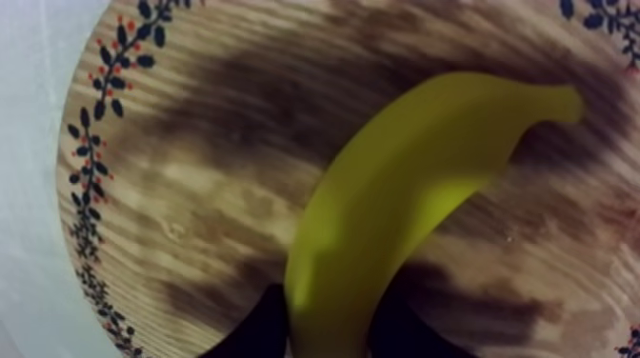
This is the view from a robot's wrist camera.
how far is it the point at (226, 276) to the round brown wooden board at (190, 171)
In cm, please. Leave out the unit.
5.7
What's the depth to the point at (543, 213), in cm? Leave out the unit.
13.0
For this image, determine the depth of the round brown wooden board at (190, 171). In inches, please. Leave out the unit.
6.2
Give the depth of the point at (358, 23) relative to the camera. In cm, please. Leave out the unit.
11.9
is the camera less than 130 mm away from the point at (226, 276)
No.
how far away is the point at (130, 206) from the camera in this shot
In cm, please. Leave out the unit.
17.6
